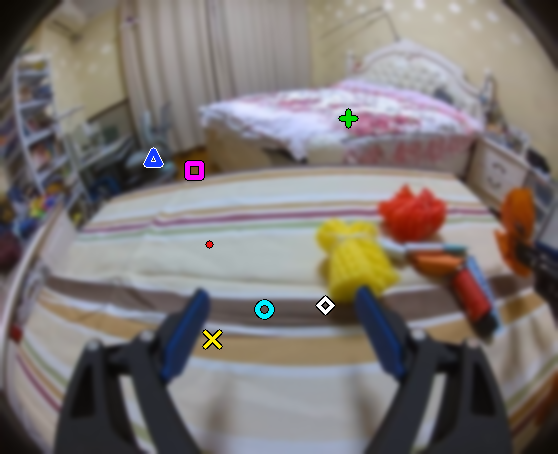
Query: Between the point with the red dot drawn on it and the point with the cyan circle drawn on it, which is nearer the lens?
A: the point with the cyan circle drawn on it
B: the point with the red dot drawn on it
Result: A
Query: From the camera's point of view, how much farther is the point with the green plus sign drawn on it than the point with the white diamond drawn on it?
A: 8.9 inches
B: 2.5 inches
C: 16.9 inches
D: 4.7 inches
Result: C
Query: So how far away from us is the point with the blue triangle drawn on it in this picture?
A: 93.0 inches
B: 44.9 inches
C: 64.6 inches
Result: C
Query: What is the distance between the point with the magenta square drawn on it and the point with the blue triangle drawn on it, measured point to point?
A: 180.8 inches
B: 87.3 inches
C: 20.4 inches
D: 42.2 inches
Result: C
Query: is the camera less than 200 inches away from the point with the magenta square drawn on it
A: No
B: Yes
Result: B
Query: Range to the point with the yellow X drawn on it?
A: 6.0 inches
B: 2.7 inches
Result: A
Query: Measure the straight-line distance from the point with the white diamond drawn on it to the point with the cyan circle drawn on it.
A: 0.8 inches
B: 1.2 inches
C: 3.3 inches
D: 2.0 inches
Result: D
